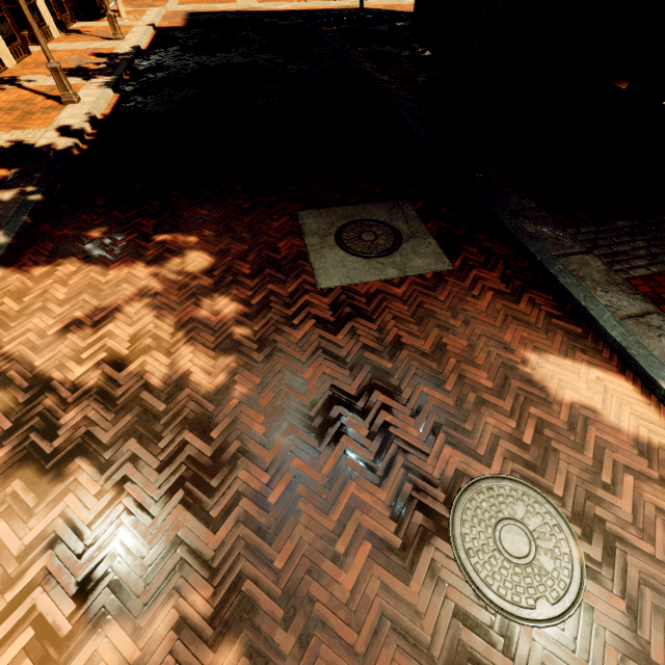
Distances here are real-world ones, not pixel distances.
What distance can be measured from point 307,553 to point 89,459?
222 cm

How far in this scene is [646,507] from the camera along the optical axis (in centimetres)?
290

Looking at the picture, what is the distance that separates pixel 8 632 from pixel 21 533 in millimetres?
667

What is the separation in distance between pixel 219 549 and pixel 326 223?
4.73 meters

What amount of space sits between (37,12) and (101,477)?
2048 centimetres

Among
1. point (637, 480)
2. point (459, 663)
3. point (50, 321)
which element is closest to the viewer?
point (459, 663)

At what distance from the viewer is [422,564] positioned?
2.63m

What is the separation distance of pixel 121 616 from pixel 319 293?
3657mm

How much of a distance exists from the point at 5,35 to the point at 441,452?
18.7 meters

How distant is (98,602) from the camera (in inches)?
97.8

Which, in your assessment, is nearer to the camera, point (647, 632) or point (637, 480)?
point (647, 632)

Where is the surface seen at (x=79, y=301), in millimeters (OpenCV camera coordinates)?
(-3406, -413, 4477)

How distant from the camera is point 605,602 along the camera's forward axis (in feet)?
8.18

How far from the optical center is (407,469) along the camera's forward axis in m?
3.10

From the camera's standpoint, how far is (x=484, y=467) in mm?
3113

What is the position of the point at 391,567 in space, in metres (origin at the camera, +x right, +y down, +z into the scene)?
(0.46, 1.86, 2.62)

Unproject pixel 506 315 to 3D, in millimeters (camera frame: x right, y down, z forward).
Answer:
(2272, -224, 4340)

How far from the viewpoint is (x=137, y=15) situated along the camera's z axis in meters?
18.3

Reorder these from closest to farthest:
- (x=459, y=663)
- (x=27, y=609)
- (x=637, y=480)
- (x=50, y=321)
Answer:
(x=459, y=663) < (x=27, y=609) < (x=637, y=480) < (x=50, y=321)

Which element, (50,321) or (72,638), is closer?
(72,638)

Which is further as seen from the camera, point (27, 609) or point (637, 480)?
point (637, 480)

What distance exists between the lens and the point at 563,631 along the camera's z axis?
7.84 ft

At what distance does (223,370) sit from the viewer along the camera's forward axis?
12.4 feet
